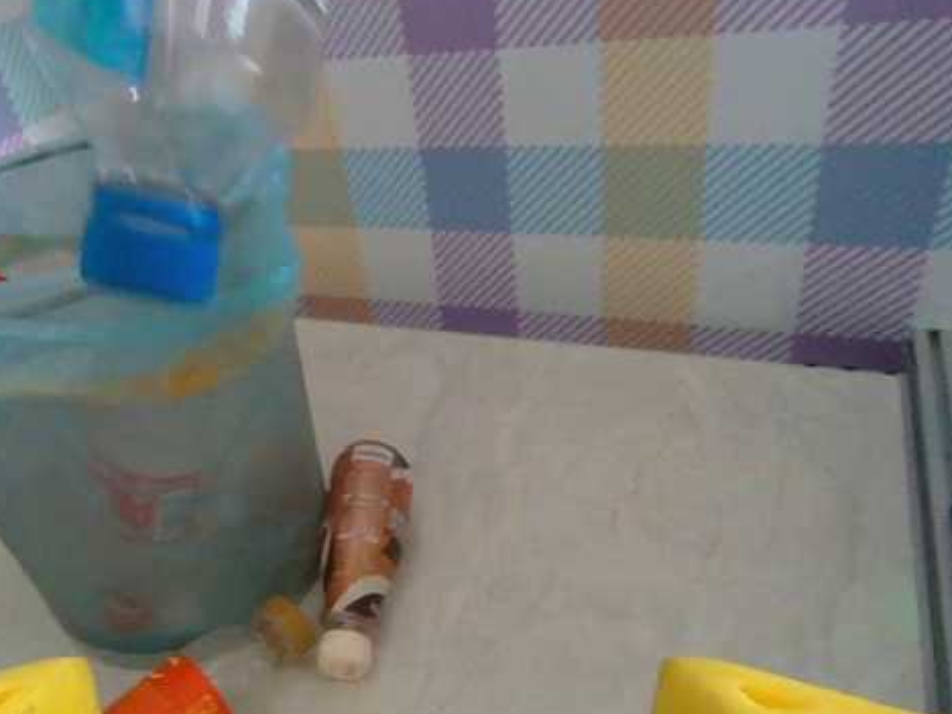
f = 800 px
(1) From the camera's angle, does the blue cap at (151, 245) head right if it's pushed away from the brown-labelled bottle at (365, 519)?
Solution: No.
(2) Which side of the blue cap at (151, 245), right or left in the camera view, faces away from the brown-labelled bottle at (365, 519)?
Solution: Left.
(3) Suppose the picture is drawn on a screen starting at its top row. Which shows up first, the blue cap at (151, 245) or the brown-labelled bottle at (365, 519)?
Solution: The blue cap.
(4) Should a person facing the camera turn right to look at the bin at (33, 499)?
Solution: Yes.
